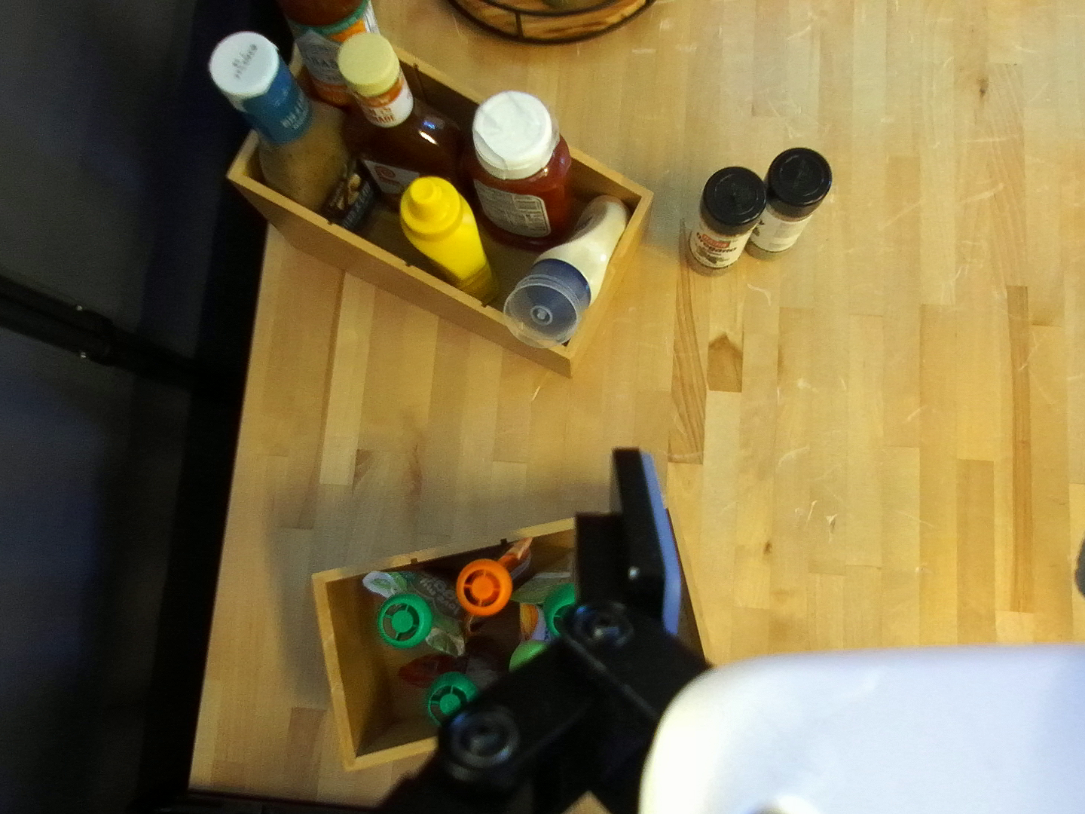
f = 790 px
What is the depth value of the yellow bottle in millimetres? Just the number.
523
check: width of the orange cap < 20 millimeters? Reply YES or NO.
NO
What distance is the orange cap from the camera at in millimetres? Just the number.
458
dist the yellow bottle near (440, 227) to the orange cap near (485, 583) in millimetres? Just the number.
234
